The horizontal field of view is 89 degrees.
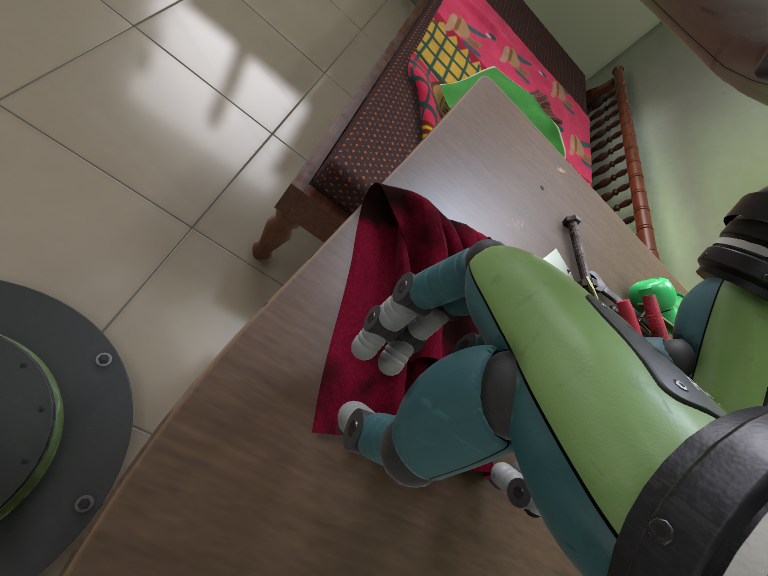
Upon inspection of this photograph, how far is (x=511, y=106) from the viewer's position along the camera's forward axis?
49.4cm

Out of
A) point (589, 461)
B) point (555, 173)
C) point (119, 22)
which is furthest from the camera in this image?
point (119, 22)

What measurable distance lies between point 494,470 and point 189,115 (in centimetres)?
122.3

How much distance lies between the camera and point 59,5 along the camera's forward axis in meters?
1.00

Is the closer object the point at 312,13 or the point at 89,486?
the point at 89,486

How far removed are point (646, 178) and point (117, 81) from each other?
171.7cm

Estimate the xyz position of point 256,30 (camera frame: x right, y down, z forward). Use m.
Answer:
(-0.454, -0.917, 1.382)

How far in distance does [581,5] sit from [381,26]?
105.3cm

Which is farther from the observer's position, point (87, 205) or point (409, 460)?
point (87, 205)

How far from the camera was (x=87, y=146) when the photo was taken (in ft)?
2.99

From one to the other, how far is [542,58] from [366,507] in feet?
6.86

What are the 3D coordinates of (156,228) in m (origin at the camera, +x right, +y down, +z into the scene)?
(-0.547, -0.143, 0.933)

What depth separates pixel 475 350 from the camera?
0.337ft

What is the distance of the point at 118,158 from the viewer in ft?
3.09

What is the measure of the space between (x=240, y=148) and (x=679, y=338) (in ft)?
3.98

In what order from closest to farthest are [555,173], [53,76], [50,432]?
[555,173], [50,432], [53,76]

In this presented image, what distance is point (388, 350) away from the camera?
20.1 centimetres

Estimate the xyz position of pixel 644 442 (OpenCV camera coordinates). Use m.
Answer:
(0.045, 0.026, 0.066)

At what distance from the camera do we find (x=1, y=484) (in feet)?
1.79

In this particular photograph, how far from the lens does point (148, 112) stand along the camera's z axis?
103.0 cm

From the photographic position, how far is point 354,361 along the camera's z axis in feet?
0.73

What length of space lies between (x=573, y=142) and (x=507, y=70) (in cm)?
40.5

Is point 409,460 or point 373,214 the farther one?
point 373,214
